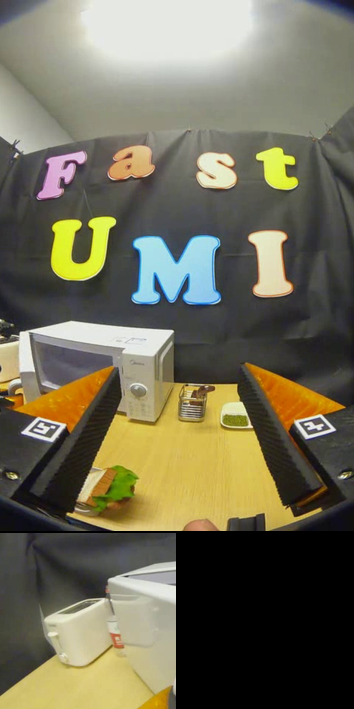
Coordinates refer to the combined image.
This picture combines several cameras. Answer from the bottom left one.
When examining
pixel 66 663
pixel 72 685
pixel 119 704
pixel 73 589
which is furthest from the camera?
pixel 73 589

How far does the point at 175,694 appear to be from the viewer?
117 mm

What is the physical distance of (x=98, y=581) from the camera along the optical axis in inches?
33.74

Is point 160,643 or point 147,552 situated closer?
point 160,643

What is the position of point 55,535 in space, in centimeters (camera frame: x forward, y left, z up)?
(92.2, 22.1, 47.7)

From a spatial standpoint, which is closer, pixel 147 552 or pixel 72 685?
pixel 72 685

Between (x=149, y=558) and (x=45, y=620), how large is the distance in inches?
18.89

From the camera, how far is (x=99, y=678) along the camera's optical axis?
1.686 ft

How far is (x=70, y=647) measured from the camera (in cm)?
58.0

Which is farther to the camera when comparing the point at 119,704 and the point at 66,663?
the point at 66,663

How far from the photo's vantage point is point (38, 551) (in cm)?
100.0

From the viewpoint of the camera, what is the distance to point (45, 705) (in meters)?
0.459

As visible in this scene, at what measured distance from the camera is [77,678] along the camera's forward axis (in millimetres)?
553

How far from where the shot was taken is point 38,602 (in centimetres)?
104.2

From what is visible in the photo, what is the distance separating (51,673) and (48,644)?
18.74 inches

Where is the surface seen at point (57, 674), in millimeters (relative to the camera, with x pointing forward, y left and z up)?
(601, 115, -191)

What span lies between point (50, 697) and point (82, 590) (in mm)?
593

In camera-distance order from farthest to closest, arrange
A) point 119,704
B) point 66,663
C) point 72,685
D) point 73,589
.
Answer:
1. point 73,589
2. point 66,663
3. point 72,685
4. point 119,704

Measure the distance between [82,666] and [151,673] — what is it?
34.9cm

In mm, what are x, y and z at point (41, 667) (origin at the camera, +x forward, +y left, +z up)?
(682, 191, -187)

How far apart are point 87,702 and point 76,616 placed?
10.59 inches

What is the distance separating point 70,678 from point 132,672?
19.3 centimetres

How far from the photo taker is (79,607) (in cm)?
65.7
